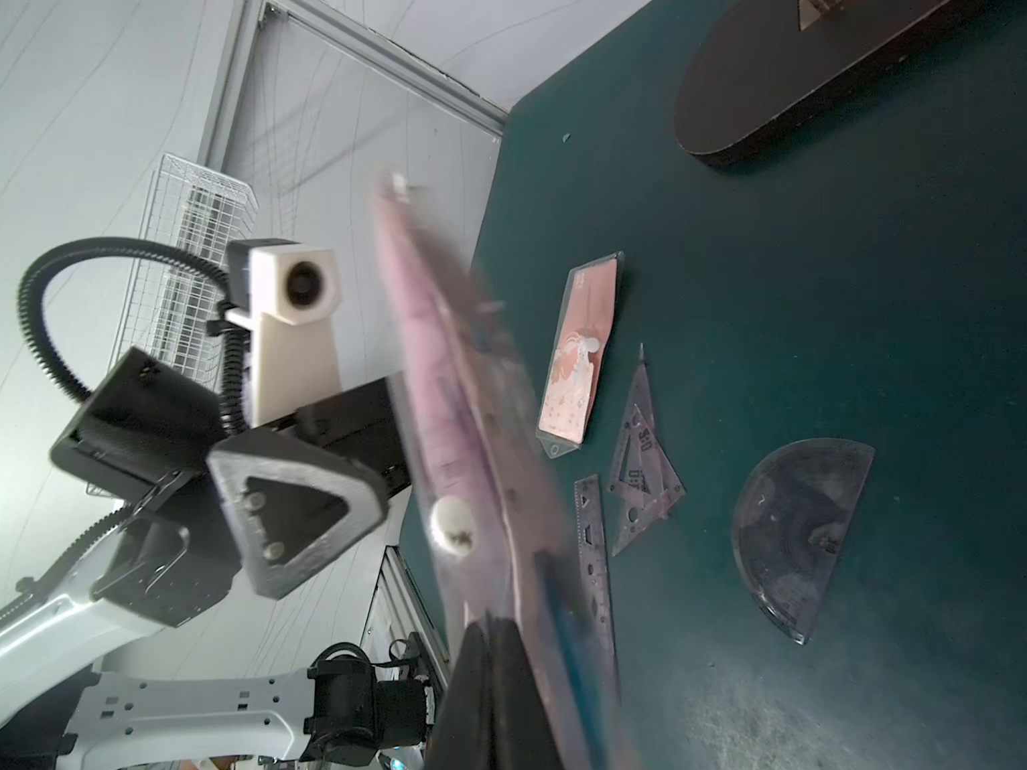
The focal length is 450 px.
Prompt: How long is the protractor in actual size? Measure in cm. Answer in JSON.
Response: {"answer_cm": 9.2}

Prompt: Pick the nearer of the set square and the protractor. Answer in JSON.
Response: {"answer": "protractor"}

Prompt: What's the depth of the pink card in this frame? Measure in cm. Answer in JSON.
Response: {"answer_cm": 41.3}

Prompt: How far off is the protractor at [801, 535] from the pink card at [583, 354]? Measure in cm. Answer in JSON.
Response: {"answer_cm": 21.6}

